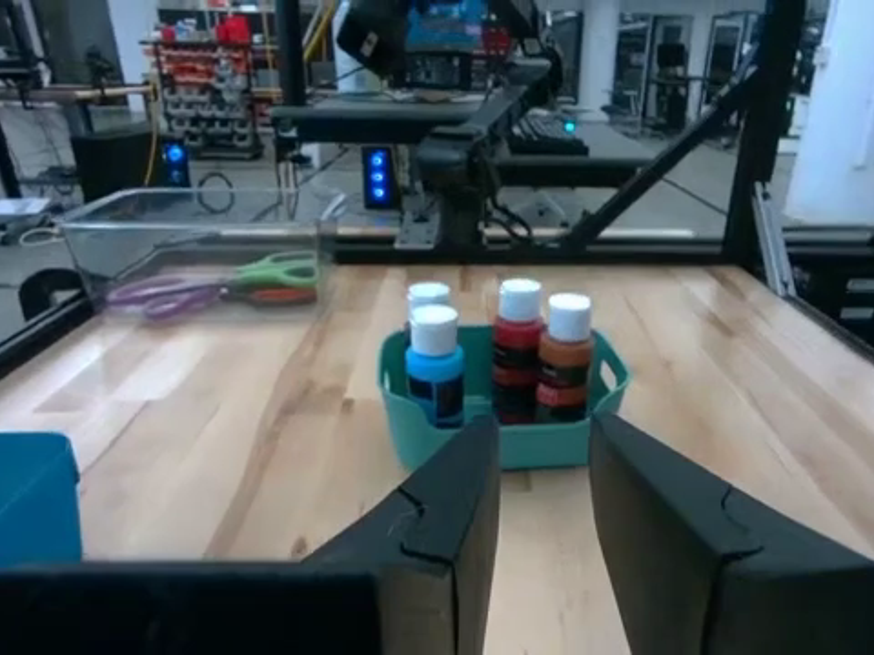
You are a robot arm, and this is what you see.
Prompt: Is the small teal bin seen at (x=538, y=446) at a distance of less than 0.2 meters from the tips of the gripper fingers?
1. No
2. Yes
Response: 1

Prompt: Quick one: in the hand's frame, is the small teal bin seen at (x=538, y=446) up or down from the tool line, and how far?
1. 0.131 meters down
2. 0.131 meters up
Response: 1

